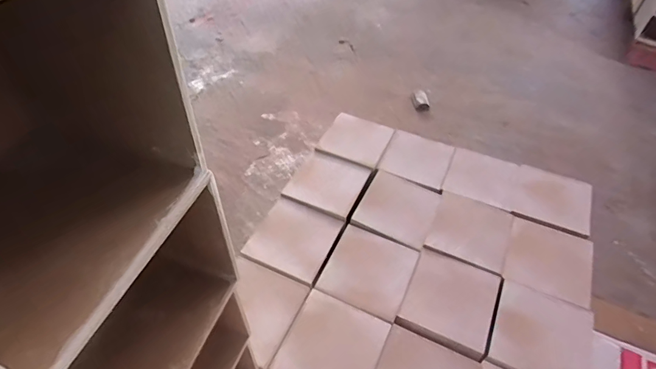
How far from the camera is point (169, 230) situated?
0.594 feet

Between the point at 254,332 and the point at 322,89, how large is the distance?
1392mm

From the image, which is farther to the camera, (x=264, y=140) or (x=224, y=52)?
(x=224, y=52)

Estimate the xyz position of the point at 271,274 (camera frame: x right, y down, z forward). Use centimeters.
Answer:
(-7.4, 11.9, 53.8)

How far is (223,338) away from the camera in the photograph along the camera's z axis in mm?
355

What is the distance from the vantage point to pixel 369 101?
165.4 cm

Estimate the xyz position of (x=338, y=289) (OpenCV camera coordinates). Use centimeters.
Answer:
(1.3, 13.5, 52.9)

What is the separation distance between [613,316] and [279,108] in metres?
1.295

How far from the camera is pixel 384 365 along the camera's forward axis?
47.1 cm

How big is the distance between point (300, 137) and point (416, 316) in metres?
1.118

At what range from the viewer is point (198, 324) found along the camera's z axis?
0.863 feet

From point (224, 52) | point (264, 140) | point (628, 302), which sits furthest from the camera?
point (224, 52)

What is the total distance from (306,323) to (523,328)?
26.6 cm

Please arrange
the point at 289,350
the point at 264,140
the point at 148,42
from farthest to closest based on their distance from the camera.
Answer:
the point at 264,140 → the point at 289,350 → the point at 148,42

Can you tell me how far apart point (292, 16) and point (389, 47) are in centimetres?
64.7

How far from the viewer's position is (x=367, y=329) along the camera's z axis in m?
0.494

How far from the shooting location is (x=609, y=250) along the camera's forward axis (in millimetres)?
1260

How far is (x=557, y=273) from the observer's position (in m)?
0.537

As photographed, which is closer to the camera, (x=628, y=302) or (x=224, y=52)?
(x=628, y=302)

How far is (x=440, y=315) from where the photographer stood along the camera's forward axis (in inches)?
19.95

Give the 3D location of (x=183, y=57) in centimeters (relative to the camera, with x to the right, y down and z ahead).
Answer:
(-69.0, -60.6, 195.8)

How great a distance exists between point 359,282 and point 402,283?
5.6 centimetres

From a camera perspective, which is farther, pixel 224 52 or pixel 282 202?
pixel 224 52
